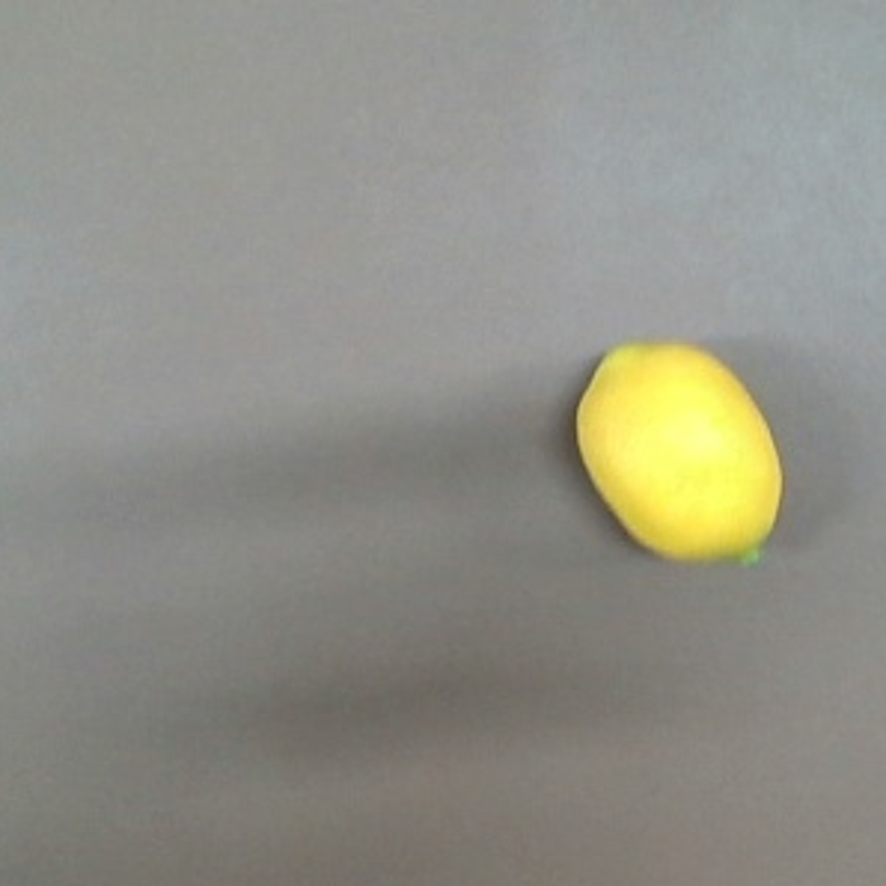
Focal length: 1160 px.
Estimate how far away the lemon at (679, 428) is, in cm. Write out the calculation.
True size: about 7.6 cm
Opposite edges: (679, 343), (679, 557)
Apparent size = 557 - 343 = 214 px
Distance from the camera = focal length * true size / apparent size = 1160 * 7.6 / 214 = 41.2 cm
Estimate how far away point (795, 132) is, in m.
0.413
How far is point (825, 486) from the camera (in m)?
0.442
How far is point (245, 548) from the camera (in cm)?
47.0
